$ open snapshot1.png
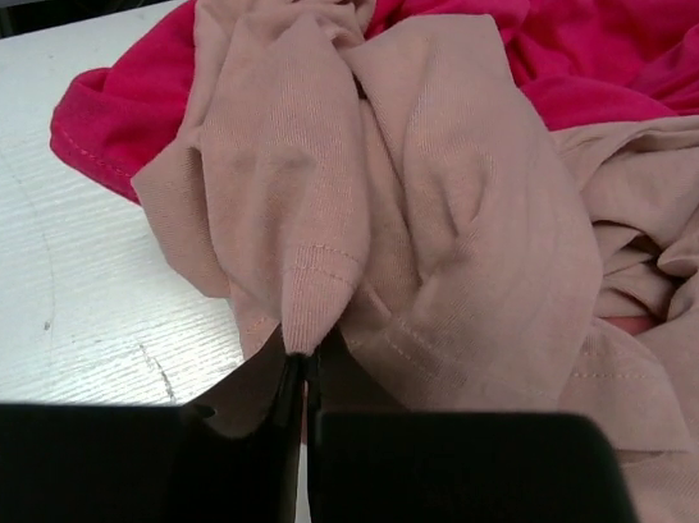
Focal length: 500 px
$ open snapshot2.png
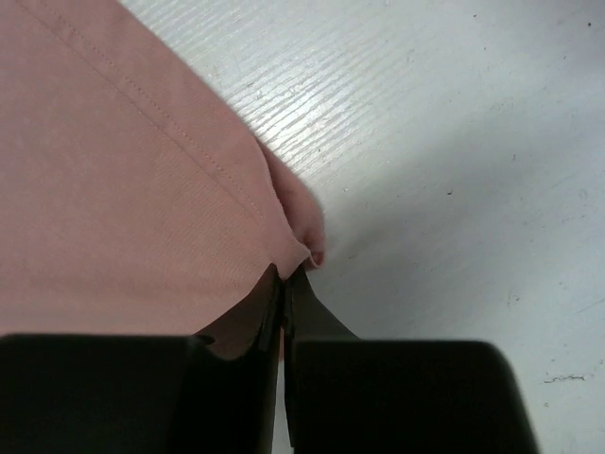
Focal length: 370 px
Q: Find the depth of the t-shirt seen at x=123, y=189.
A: 0.15 m, roughly.
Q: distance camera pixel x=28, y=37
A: It's about 0.14 m away.
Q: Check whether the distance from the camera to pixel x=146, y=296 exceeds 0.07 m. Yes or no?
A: yes
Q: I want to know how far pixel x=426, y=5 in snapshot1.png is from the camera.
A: That's 0.21 m.
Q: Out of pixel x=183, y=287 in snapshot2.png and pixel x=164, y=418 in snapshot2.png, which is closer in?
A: I'd say pixel x=164, y=418 in snapshot2.png.
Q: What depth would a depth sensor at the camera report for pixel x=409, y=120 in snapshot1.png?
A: Estimated at 0.13 m.
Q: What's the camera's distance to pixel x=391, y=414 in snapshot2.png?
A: The camera is 0.03 m from pixel x=391, y=414 in snapshot2.png.
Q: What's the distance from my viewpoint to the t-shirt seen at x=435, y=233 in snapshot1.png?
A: Somewhere near 0.13 m.
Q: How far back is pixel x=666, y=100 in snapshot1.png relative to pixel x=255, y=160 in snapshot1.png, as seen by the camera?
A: 0.08 m behind.
